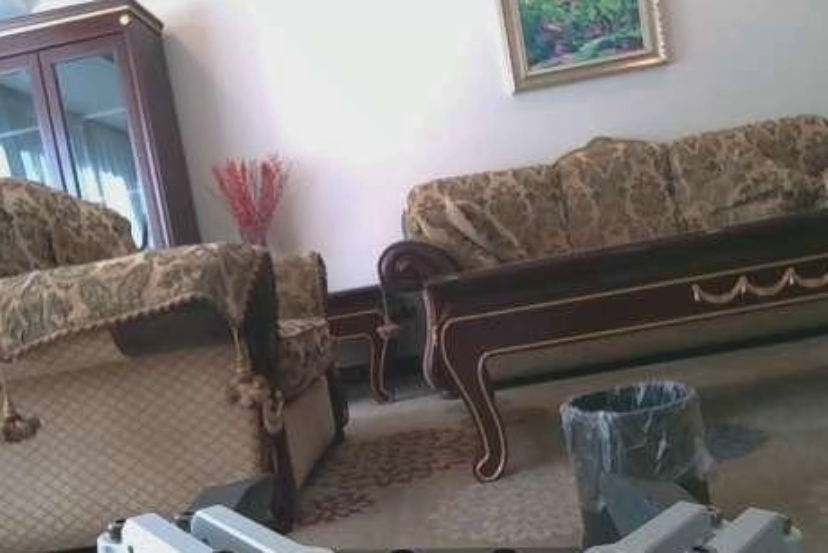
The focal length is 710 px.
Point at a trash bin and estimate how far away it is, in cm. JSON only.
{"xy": [638, 449], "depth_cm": 109.4}
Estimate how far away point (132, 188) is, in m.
3.451
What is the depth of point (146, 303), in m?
1.377
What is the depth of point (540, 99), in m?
3.624
